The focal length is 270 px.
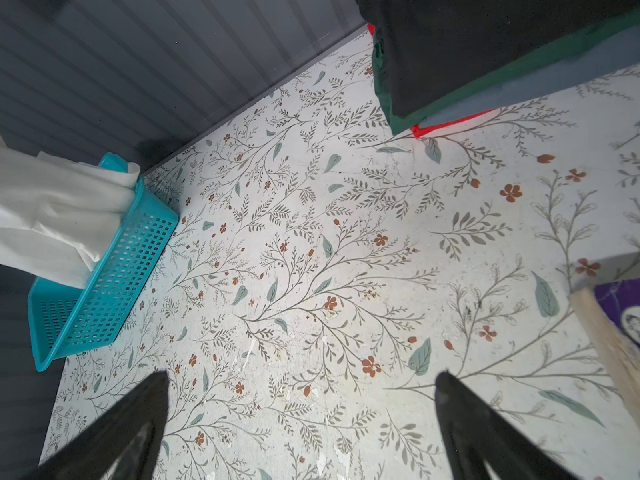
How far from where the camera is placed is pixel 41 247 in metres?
0.400

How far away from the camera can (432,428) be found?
24.2 cm

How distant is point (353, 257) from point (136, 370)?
43.5cm

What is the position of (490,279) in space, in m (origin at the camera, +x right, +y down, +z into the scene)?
(0.152, 0.033, 0.254)

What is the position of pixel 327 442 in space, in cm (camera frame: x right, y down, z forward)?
(0.7, 19.2, 27.8)

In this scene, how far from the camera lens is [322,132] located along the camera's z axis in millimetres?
409

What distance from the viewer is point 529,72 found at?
0.812ft

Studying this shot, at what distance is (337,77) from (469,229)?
0.305 m

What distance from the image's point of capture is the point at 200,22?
0.424 meters

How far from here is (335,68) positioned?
0.435m

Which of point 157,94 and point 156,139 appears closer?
point 157,94

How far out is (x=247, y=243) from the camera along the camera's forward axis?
416mm

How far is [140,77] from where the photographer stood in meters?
0.494

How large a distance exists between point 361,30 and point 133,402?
1.709 ft

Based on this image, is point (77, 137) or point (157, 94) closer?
point (157, 94)

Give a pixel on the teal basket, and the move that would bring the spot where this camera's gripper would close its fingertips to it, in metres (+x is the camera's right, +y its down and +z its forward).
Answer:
[114,290], offset (-0.375, 0.038, 0.380)

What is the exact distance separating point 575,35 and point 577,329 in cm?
21.3

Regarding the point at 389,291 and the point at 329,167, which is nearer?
the point at 389,291
